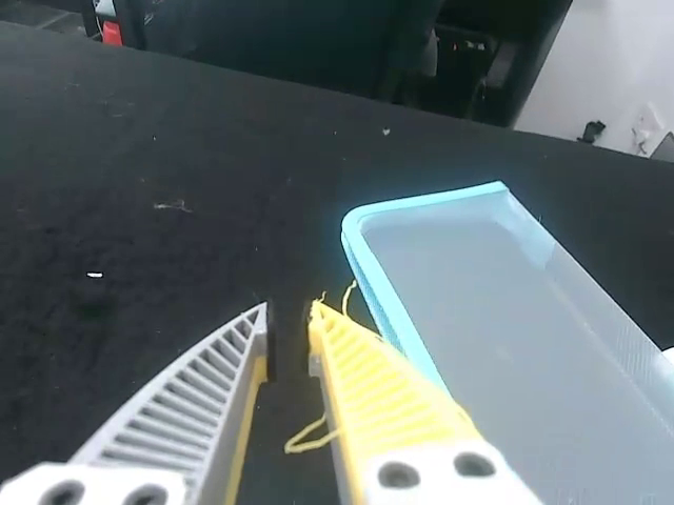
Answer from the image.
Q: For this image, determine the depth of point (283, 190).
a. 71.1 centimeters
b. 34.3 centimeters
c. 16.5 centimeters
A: b
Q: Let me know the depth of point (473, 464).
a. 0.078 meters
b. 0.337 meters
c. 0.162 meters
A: a
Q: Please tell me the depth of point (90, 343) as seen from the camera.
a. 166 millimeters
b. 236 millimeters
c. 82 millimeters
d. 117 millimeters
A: b
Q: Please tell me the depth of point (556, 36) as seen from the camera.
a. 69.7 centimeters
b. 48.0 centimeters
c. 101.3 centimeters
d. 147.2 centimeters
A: d
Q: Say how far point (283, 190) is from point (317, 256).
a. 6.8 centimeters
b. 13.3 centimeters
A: a
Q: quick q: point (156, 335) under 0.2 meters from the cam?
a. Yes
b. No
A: b
